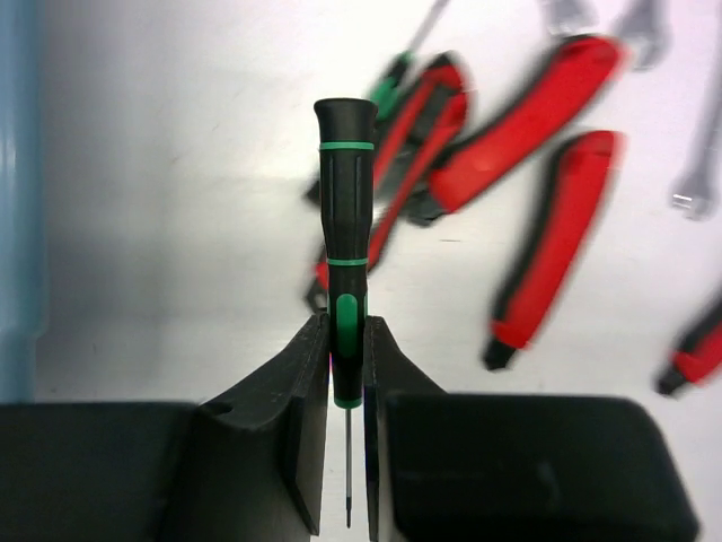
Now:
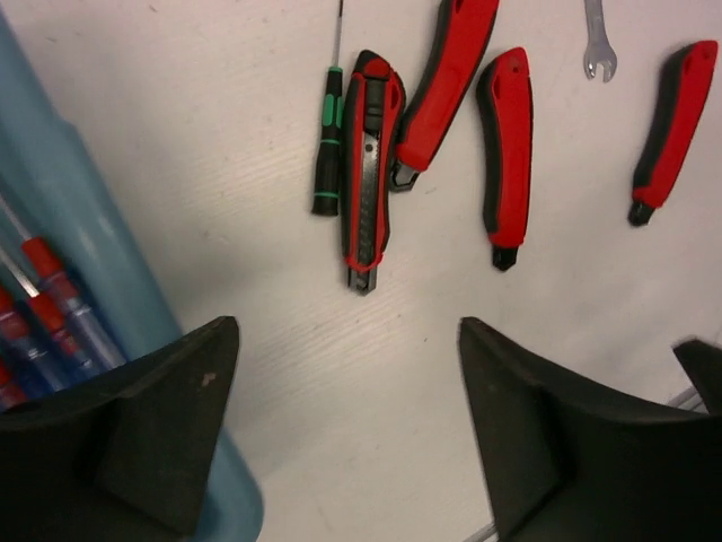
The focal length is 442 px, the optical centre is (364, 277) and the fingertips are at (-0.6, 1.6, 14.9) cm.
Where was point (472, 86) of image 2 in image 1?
[548, 149]
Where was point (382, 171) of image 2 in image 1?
[405, 188]
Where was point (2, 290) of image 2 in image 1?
out of view
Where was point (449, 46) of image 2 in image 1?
[539, 94]
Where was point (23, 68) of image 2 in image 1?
out of view
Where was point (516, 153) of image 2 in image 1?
[561, 244]
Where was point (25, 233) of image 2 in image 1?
out of view
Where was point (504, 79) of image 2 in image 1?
[588, 158]
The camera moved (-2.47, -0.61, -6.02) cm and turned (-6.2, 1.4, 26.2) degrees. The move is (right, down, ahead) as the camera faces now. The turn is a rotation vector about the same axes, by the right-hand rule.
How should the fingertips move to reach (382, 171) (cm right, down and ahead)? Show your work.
Same point in image 1: (405, 188)
Lens distortion: small
Corrected for the turn = (405, 188) rotated by (6.2, -1.4, -26.2) degrees = (340, 132)
Parallax in x = 340 - 382 = -42 px
Pixels from centre = 340 - 364 = -24 px
Depth = (focal length * move right - pixels from centre * move ahead) / parallax = (442 * (-2.47) - (-24) * (-6.02)) / (-42) = (-1091.74 - 144.48) / (-42) = -1236.22 / (-42) = 29.4 cm
Right of the camera = (x - centre x) * depth / focal length = (382 - 364) * 29.4 / 442 = 1.2 cm
Down from the camera = (y - centre y) * depth / focal length = (171 - 277) * 29.4 / 442 = -7.1 cm
From the fingertips = (right, down, depth) - fingertips = (1.2, -7.1, 29.4) - (-0.6, 1.6, 14.9) = (1.8, -8.7, 14.5) cm
Between the fingers? no
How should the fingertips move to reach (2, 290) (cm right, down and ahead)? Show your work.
Same point in image 1: out of view, so can't triangulate
Estimated depth ≈ 23.5 cm
Right of the camera ≈ -19.5 cm
Down from the camera ≈ 0.7 cm
From the fingertips = (right, down, depth) - fingertips = (-19.5, 0.7, 23.5) - (-0.6, 1.6, 14.9) = (-18.9, -0.9, 8.6) cm
Between the fingers? no
